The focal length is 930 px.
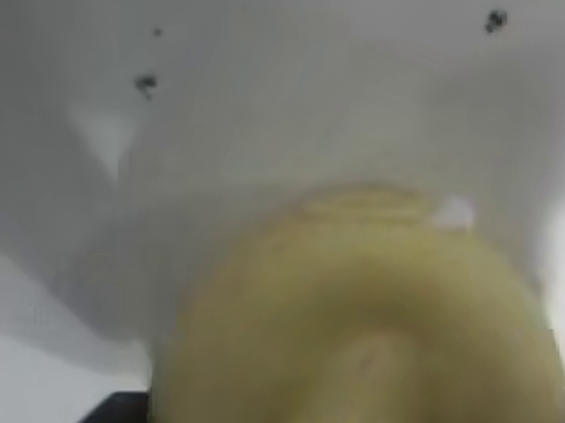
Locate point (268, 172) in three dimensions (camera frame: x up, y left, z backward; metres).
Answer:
(0.005, 0.002, -0.115)

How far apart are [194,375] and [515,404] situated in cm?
3.5

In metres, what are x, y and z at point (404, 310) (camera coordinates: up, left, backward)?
(-0.011, -0.013, -0.099)

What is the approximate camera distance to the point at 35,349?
0.421ft

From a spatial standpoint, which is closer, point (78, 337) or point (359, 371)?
point (359, 371)

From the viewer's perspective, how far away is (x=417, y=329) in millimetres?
98

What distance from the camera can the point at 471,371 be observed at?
0.099 meters

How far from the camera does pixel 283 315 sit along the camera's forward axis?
0.100m

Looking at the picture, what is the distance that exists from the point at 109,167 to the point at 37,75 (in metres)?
0.014

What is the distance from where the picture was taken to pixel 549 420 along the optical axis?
10.3cm

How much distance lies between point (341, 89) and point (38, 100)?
37mm

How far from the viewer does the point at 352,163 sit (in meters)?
0.114

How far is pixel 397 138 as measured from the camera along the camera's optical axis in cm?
11.2

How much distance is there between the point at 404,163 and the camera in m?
0.113

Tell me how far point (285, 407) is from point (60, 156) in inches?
1.72

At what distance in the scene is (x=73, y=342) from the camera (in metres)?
0.127

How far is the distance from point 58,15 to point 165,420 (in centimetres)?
4.9

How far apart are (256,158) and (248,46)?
14 mm

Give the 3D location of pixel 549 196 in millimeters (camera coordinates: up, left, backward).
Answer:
(2, -34, -115)
